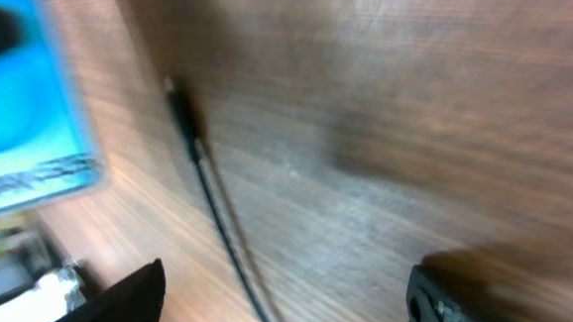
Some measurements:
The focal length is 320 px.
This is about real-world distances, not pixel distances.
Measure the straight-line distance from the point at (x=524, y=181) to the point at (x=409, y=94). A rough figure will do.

roughly 0.03 m

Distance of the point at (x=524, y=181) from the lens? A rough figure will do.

roughly 0.07 m

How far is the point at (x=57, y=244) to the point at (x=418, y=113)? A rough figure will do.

roughly 0.67 m

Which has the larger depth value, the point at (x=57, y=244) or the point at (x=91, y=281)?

the point at (x=57, y=244)

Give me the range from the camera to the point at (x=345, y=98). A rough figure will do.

roughly 0.09 m

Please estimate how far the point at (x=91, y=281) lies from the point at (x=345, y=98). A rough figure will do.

roughly 0.47 m

